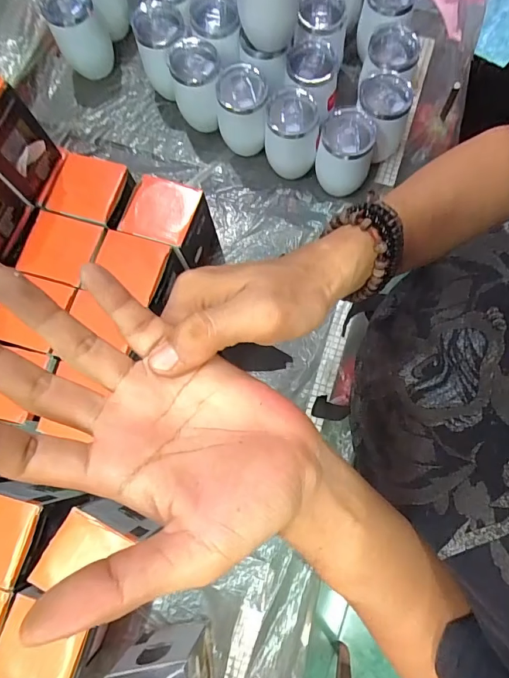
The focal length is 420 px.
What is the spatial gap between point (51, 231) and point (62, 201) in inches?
1.78

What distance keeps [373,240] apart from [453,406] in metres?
0.119

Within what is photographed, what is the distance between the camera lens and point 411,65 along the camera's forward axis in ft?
2.059

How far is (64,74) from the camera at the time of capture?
817 mm

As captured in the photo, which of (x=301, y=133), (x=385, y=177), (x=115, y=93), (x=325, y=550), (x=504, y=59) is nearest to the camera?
(x=325, y=550)

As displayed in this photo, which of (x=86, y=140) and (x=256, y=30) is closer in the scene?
(x=256, y=30)

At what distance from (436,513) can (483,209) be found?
0.241 metres

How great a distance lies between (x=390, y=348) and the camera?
1.190 ft

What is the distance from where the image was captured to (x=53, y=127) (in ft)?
2.591

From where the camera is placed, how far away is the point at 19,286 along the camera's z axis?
0.186 m

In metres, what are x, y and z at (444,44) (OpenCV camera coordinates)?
(0.373, -0.575, 0.805)

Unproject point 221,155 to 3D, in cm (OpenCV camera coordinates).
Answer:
(-5.5, -32.2, 75.3)

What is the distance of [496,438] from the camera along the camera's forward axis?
0.694 feet

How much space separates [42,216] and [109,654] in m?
0.572

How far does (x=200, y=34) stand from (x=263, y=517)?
754 mm

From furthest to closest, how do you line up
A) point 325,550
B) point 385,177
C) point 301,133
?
point 385,177, point 301,133, point 325,550

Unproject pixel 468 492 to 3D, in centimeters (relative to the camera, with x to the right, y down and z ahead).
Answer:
(11.9, 8.6, 21.9)

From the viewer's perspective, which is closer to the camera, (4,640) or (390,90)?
(4,640)

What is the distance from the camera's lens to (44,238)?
591 millimetres

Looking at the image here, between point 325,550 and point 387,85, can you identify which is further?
point 387,85

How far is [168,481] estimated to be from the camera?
0.181m

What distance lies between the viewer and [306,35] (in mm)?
654

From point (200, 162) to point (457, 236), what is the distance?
1.760 feet
